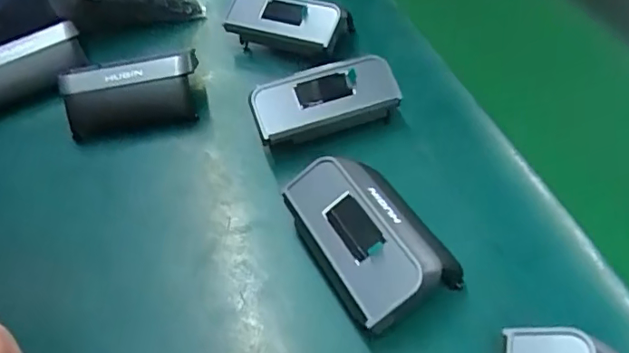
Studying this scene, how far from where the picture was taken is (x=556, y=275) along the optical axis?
20.4 centimetres

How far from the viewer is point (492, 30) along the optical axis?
2.317ft

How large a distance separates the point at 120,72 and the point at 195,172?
7.1 cm

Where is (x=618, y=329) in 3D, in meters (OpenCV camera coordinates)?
(0.106, 0.054, 0.182)

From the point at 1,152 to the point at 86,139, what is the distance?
5.3 centimetres

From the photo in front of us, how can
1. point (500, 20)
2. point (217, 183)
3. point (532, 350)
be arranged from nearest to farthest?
1. point (532, 350)
2. point (217, 183)
3. point (500, 20)

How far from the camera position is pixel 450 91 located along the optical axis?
0.28m

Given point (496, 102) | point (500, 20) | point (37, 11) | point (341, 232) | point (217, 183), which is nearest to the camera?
point (341, 232)

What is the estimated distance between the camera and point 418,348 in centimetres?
20.2

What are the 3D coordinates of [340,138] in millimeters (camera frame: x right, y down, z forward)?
(13, -20, 267)

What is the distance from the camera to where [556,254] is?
210mm

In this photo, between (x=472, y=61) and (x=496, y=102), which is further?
(x=496, y=102)

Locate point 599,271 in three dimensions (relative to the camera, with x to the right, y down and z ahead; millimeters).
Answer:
(109, 37, 200)

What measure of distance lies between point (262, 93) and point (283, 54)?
0.224 ft

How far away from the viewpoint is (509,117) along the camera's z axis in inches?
36.50

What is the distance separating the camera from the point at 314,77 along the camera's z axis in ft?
0.88

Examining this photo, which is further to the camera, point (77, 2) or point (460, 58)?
point (460, 58)

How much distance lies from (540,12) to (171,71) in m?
0.59

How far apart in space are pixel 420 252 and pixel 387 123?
0.10 meters

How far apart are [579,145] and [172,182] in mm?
923

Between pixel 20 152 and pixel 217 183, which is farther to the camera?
pixel 20 152

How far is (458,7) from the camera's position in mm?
612

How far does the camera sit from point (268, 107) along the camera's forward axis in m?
0.26
